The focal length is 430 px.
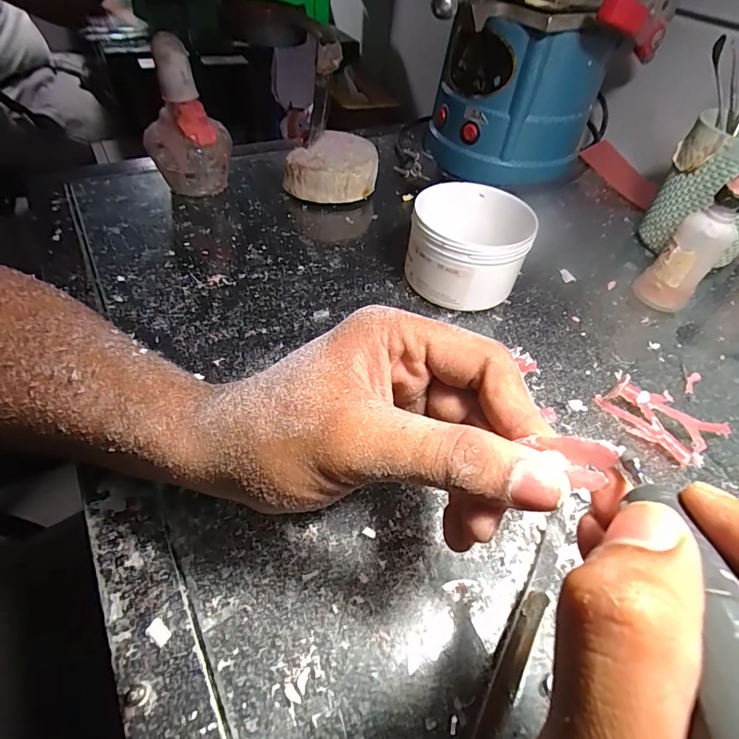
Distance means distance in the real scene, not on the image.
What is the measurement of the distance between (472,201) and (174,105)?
26.8 cm

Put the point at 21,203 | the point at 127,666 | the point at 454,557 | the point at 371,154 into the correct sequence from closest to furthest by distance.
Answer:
the point at 127,666 → the point at 454,557 → the point at 371,154 → the point at 21,203

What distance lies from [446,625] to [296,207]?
0.370 metres

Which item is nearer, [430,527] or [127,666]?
[127,666]

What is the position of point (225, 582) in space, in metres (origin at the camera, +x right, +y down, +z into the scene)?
(-0.066, 0.098, 0.197)

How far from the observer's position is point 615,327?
1.112 ft

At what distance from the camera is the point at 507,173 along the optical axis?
1.522 ft

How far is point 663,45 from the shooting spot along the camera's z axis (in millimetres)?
438

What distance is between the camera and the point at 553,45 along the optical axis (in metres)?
0.367

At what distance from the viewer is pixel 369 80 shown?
0.906m

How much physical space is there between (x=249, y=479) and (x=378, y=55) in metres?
1.017

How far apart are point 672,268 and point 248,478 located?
360mm

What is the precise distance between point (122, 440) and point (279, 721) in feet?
0.415

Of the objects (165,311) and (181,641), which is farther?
(165,311)

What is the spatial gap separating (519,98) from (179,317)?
0.363 m

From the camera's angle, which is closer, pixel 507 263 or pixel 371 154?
pixel 507 263

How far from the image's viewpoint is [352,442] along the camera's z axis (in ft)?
0.424

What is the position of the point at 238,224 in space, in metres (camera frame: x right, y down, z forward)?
(-0.120, -0.134, 0.393)

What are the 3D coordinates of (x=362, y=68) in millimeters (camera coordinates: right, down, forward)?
(-15, -642, 910)

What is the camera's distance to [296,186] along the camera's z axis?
41.5cm

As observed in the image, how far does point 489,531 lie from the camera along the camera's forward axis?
134 mm

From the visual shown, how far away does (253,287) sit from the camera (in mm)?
336

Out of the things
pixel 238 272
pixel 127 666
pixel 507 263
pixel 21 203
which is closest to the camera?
pixel 127 666
